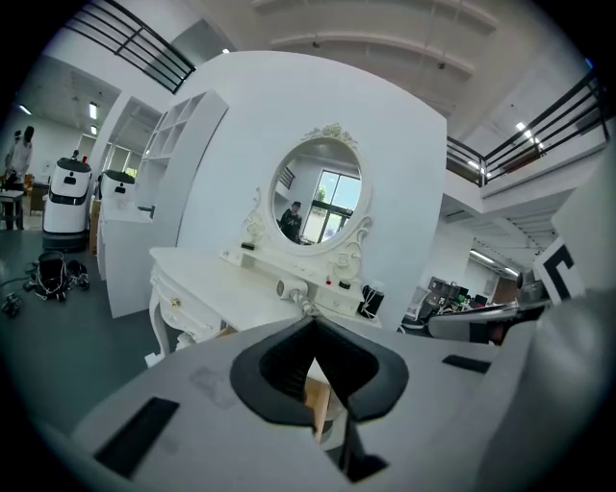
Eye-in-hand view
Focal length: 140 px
| proximity winner the spot at (247, 316) vs the spot at (422, 291) | The spot at (247, 316) |
| nearer the camera, the spot at (382, 199) or the spot at (205, 332) | The spot at (205, 332) |
| the spot at (445, 246) distance from lens | 2794 millimetres |
| the spot at (307, 192) camera depth | 720 millimetres |
| the spot at (388, 283) distance from viewpoint | 635 millimetres |
| distance the spot at (307, 192) to the spot at (388, 283) | 603 millimetres |
